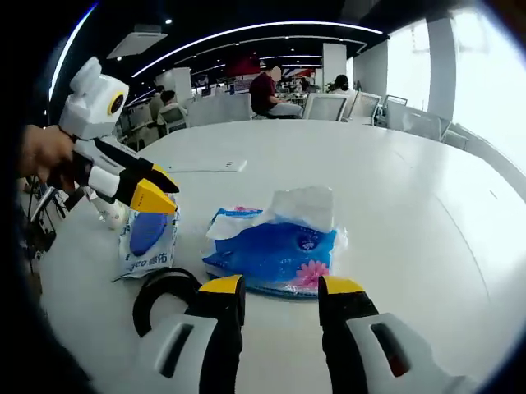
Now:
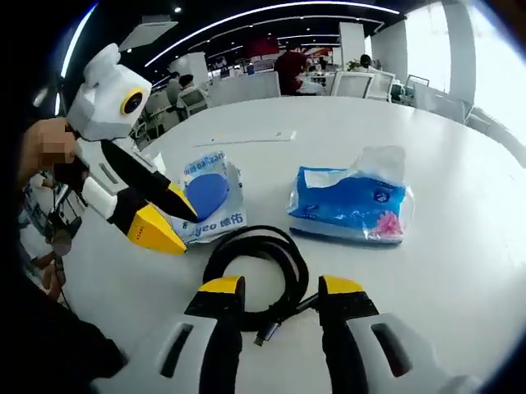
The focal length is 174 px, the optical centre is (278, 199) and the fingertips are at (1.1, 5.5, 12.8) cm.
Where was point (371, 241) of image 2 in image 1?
[291, 294]
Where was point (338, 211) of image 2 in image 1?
[253, 260]
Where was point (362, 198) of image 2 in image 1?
[282, 245]
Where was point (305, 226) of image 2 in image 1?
[219, 273]
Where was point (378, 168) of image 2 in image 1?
[300, 212]
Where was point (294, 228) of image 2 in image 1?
[210, 273]
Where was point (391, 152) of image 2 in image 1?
[314, 194]
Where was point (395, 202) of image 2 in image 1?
[324, 249]
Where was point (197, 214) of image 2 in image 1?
[136, 248]
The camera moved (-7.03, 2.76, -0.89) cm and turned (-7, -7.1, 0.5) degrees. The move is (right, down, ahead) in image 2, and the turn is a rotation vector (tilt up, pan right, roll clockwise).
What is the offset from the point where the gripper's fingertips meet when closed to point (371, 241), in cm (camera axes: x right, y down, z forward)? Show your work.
Same point in image 1: (291, 294)
Lens distortion: too large to triangulate
Depth by eye ≈ 16.8 cm
Right of the camera ≈ 10.2 cm
Down from the camera ≈ 4.6 cm
From the fingertips = (right, down, depth) - fingertips = (10.2, 4.6, 16.8) - (1.1, 5.5, 12.8) = (9.1, -0.9, 4.0) cm
Between the fingers? no
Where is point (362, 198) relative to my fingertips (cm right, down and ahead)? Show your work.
Same point in image 1: (282, 245)
Lens distortion: too large to triangulate
Depth by eye ≈ 18.7 cm
Right of the camera ≈ 9.8 cm
Down from the camera ≈ -0.2 cm
From the fingertips = (right, down, depth) - fingertips = (9.8, -0.2, 18.7) - (1.1, 5.5, 12.8) = (8.7, -5.7, 5.9) cm
Between the fingers? no
